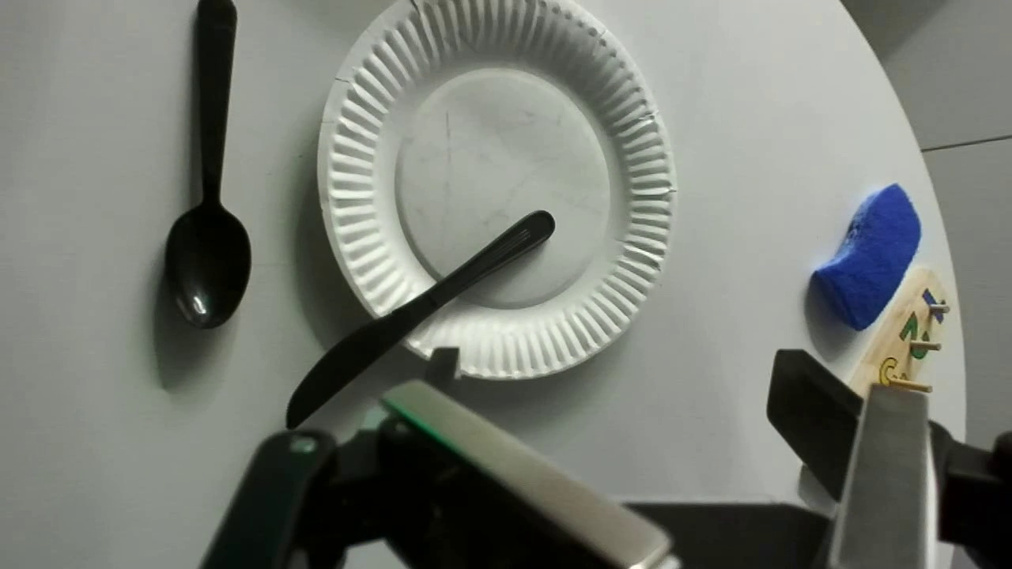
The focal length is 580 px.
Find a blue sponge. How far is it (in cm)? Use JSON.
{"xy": [869, 258], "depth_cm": 45.1}
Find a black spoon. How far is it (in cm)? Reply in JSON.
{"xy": [209, 260], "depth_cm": 26.8}
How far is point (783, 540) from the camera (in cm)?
8.6
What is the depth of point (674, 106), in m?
0.386
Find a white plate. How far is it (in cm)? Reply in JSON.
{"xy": [507, 142], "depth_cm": 33.7}
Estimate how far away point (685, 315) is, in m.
0.397
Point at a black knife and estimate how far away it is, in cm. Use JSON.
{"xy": [436, 301], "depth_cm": 31.1}
